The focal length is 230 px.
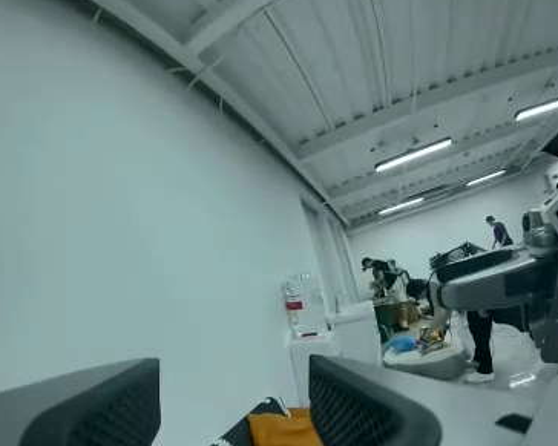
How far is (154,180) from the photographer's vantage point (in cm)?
95.8

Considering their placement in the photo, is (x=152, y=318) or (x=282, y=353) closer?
(x=152, y=318)

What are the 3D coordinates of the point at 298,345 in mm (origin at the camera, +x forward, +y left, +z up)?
(1562, -163, -891)

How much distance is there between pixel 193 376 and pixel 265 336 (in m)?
0.634

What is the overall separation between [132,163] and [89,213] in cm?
32.9

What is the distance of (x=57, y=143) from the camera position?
0.566m

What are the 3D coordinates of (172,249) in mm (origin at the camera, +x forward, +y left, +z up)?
(938, 467, -111)

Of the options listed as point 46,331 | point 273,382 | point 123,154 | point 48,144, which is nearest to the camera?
point 46,331

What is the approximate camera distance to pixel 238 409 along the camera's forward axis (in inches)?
37.32

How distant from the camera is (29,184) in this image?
456 mm

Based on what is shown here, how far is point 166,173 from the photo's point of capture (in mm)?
1040

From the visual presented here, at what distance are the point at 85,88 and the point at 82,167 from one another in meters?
0.405

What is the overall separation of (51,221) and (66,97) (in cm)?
52.9

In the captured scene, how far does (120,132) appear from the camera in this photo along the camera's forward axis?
838 mm

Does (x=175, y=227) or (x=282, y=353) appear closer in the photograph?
(x=175, y=227)

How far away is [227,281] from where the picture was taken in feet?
3.986

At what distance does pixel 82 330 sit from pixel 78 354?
7.6 cm

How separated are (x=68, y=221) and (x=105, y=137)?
410 millimetres

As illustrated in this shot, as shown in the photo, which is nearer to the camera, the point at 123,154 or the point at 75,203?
the point at 75,203

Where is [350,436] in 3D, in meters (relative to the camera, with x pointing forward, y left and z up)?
(0.059, -0.027, -0.069)

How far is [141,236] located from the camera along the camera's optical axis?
0.808 m

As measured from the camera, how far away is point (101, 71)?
802 millimetres

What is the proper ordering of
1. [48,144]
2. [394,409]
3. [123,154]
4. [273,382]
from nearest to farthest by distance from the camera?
1. [394,409]
2. [48,144]
3. [123,154]
4. [273,382]
